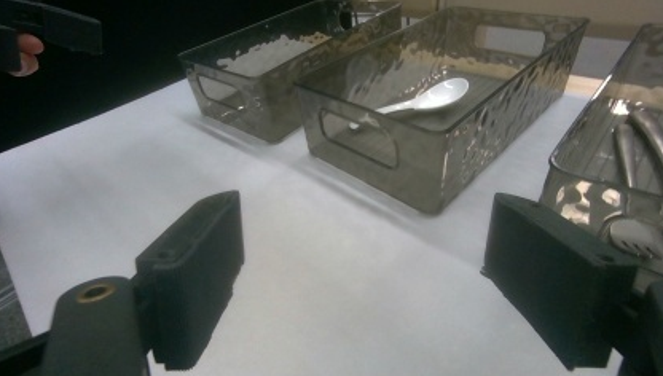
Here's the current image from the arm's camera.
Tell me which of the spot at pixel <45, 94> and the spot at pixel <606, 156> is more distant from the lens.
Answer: the spot at pixel <45, 94>
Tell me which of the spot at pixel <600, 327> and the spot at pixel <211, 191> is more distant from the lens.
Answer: the spot at pixel <211, 191>
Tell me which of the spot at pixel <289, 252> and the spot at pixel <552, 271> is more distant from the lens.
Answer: the spot at pixel <289, 252>
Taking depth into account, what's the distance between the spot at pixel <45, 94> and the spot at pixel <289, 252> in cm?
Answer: 73.9 cm
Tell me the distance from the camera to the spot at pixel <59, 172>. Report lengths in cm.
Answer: 38.0 cm
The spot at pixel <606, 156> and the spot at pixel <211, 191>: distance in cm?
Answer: 35.0 cm
